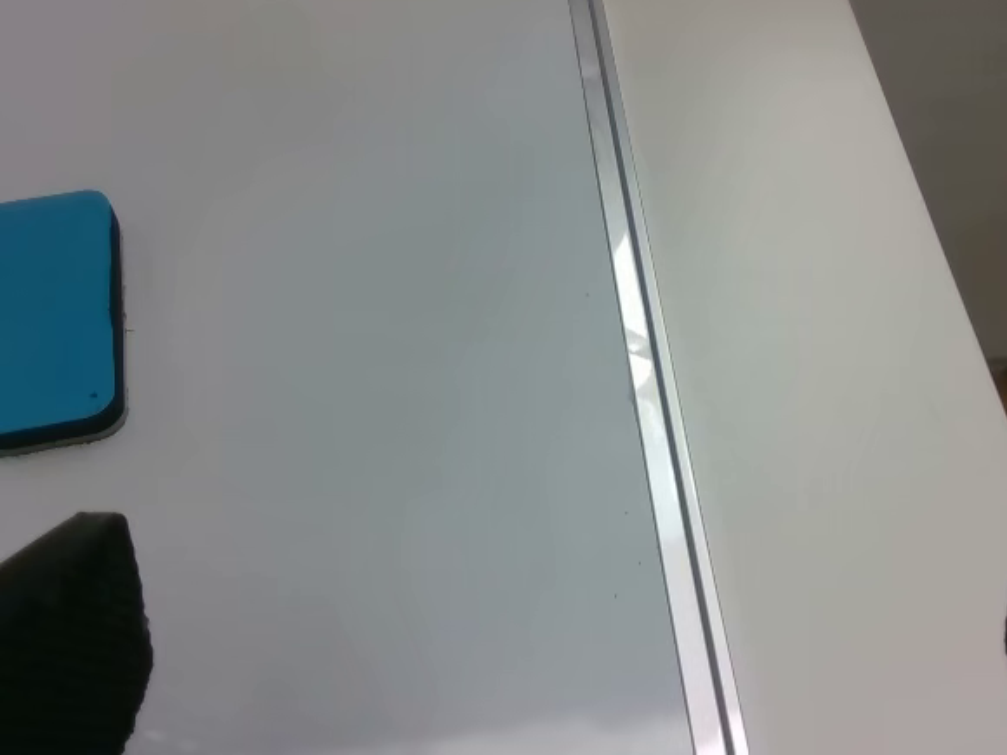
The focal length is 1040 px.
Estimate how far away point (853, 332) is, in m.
0.424
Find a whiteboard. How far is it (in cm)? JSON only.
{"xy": [348, 269], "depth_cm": 43.9}
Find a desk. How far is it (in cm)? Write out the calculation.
Position in the image: (783, 269)
Edge pixels: (673, 363), (965, 312)
Size in the image = √((965 − 673)² + (363 − 312)²) = 296 px
True size ≈ 12.4 cm
Depth = focal length × true size ÷ size in the image = 1040 × 12.4 ÷ 296 = 43.6 cm
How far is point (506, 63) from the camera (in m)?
0.523
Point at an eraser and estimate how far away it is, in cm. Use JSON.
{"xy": [54, 318], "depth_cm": 40.9}
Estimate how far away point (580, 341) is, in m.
0.418
